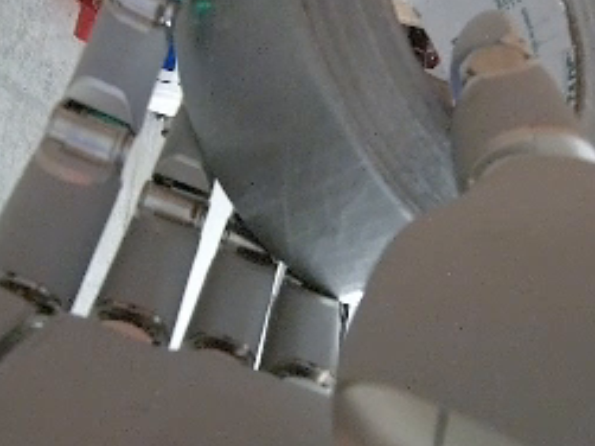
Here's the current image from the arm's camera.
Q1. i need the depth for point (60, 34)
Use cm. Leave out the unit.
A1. 87.2

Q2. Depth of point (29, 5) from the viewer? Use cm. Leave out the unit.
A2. 76.2

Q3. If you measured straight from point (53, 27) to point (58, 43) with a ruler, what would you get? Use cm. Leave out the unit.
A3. 3.1

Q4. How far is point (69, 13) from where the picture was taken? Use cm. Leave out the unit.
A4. 88.7

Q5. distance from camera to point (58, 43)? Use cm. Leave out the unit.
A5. 87.2

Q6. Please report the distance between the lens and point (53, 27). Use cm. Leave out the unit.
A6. 84.5

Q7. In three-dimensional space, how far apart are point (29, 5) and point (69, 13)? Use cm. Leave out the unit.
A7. 13.1

